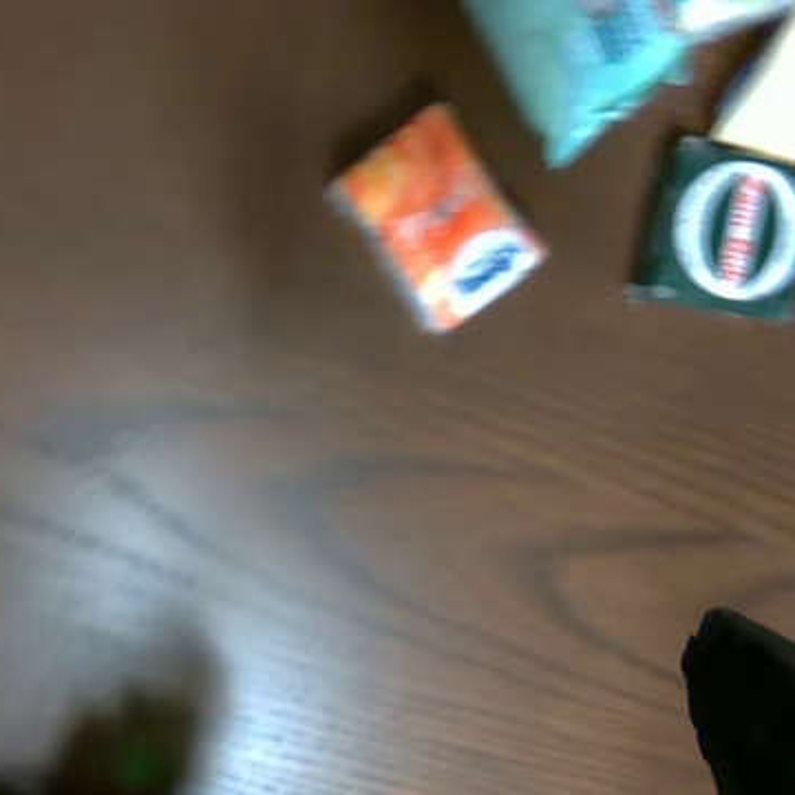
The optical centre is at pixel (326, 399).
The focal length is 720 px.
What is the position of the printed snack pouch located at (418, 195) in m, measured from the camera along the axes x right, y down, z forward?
(0.034, -0.076, 0.269)
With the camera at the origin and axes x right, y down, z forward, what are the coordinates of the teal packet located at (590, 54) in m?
(0.100, -0.131, 0.271)
